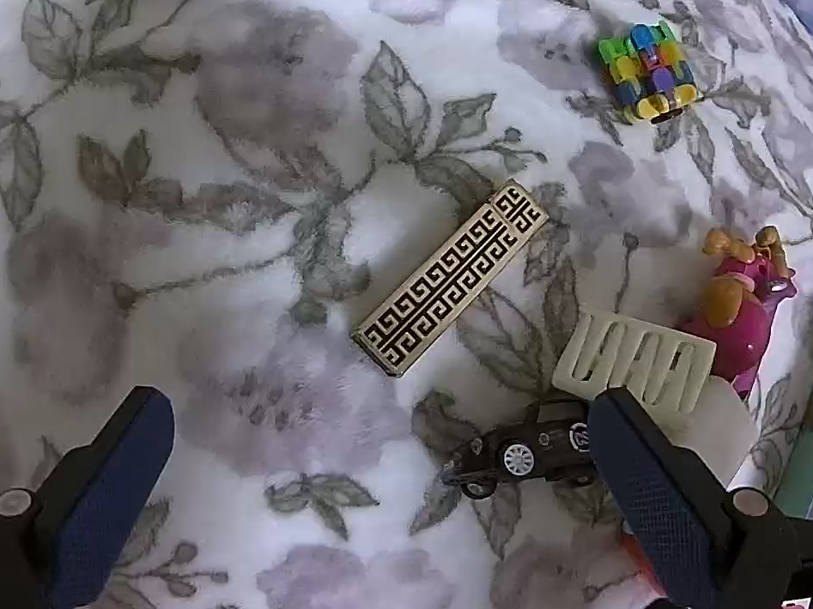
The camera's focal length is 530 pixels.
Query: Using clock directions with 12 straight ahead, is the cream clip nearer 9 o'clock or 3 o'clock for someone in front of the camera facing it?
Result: 9 o'clock
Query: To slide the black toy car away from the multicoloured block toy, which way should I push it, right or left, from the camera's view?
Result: left
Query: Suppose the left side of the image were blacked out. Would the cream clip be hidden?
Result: no
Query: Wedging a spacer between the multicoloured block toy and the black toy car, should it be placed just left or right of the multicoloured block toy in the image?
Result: left
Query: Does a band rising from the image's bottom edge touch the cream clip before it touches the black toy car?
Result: no
